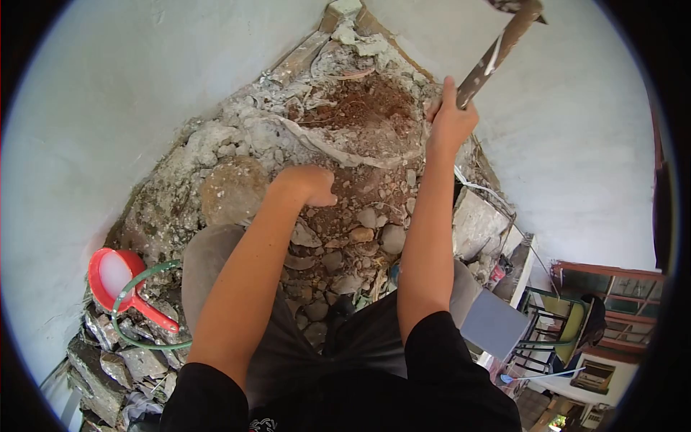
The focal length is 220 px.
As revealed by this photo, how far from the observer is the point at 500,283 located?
2.707 ft

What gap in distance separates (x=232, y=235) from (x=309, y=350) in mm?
235

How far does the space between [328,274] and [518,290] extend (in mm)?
940

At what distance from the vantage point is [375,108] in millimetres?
648

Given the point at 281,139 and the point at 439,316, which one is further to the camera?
the point at 281,139

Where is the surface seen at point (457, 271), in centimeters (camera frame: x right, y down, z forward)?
(22.3, 9.4, 34.3)

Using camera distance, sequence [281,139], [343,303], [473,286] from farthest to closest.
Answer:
[343,303], [281,139], [473,286]

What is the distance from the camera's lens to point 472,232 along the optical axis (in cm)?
73.2

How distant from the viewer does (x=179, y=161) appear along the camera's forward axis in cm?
47.4

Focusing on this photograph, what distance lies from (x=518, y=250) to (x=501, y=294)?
0.26 metres

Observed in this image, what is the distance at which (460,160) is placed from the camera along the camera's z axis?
624 millimetres

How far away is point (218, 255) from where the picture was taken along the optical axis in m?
0.26

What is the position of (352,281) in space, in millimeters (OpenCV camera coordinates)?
(62, 198, 675)

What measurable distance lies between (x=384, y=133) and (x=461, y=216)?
0.40 m

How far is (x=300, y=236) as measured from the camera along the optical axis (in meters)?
0.61

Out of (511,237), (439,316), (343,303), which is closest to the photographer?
(439,316)

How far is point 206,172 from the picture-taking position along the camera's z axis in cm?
49.1

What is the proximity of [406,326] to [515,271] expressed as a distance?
950 millimetres

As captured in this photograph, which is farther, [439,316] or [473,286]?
[473,286]

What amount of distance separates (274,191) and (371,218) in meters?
0.44

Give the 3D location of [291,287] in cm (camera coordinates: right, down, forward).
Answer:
(-12.3, 20.4, 62.1)

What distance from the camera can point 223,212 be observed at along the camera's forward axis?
1.546 ft
